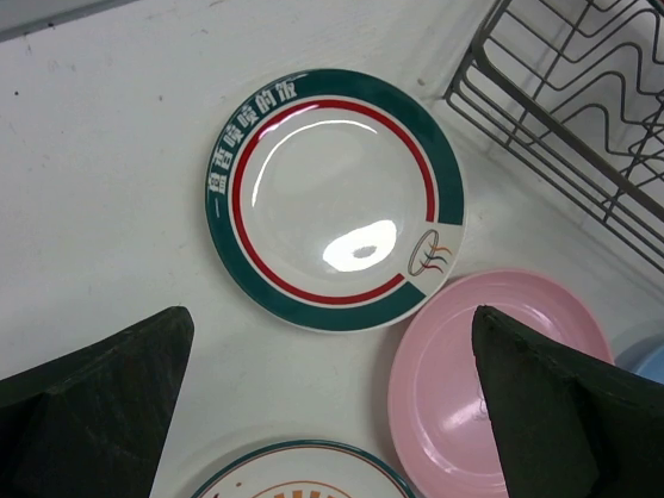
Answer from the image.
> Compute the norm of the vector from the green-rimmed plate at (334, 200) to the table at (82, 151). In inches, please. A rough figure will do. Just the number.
7
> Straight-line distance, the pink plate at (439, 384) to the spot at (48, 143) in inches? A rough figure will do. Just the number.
13
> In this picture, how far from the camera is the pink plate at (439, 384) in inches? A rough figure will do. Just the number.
14
